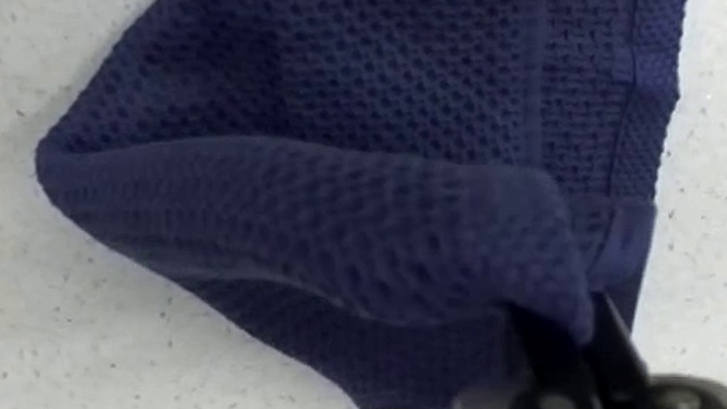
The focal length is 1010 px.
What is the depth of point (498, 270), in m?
0.155
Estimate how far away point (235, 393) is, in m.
0.371
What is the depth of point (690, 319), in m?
0.381
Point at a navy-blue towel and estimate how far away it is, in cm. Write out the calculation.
Pixel: (335, 40)
Endpoints: (141, 19), (671, 108)
Size in the image = √((671 - 141)² + (108 - 19)²) = 537 px
Real size ≈ 16.8 cm
Depth = focal length · real size / size in the image = 1010 · 16.8 / 537 = 31.6 cm
